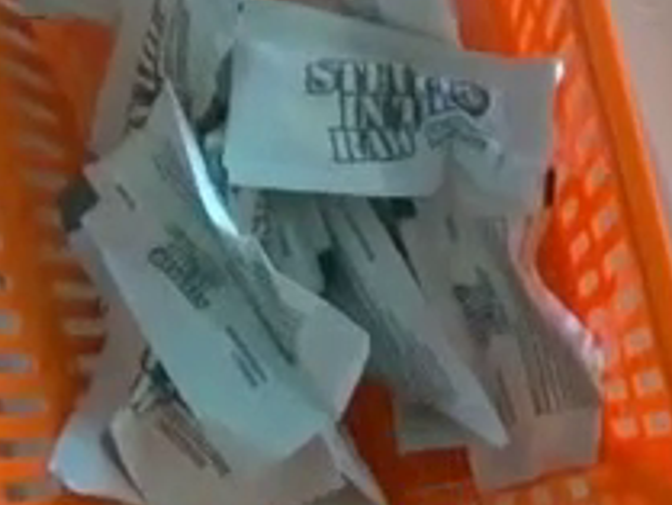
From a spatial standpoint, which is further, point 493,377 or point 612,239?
point 493,377

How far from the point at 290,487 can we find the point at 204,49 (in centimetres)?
7.6

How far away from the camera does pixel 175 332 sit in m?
0.18

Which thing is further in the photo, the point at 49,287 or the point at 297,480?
the point at 49,287

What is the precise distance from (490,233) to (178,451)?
0.07 metres

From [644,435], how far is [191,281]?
3.15 inches

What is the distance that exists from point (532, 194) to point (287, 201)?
0.04 meters

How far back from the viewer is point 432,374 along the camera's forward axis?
0.19m

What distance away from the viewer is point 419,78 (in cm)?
19.3

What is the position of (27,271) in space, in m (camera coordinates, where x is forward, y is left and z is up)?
(0.204, 0.052, -0.004)

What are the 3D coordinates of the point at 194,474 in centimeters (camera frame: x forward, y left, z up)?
(19.2, 2.4, -3.9)

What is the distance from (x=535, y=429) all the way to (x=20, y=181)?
103 mm

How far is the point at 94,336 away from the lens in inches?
8.59

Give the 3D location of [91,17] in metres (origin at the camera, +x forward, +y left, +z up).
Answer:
(0.225, 0.044, 0.044)

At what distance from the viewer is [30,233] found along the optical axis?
209 mm

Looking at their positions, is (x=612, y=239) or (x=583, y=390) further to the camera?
(x=583, y=390)

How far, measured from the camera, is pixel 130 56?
21.5 cm

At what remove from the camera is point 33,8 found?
225mm

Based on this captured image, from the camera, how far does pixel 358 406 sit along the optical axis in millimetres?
210

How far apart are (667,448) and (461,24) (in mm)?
100

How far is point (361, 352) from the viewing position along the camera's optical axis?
18.1 cm
